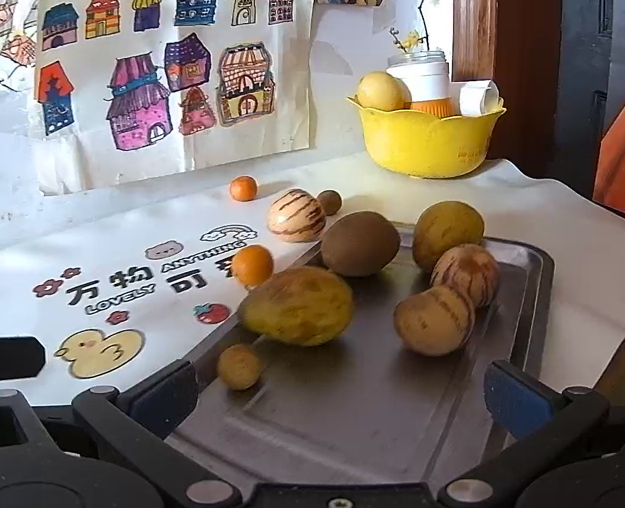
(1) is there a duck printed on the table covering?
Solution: Yes, a yellow duck is printed on it.
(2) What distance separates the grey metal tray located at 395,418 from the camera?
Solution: about 23.1 cm
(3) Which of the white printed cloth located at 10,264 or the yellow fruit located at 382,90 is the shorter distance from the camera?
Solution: the white printed cloth
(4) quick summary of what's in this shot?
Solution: A gripper camera view of assorted fruit on and around a metal tray on a table, with a yellow bowl and house drawings on the wall behind.
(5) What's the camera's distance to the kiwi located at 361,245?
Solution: about 34.7 cm
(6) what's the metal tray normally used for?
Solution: It's normally used for baking or for holding and carrying food.
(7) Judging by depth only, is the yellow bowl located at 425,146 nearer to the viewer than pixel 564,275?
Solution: no
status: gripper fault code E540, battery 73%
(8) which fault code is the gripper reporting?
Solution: Fault code E540.
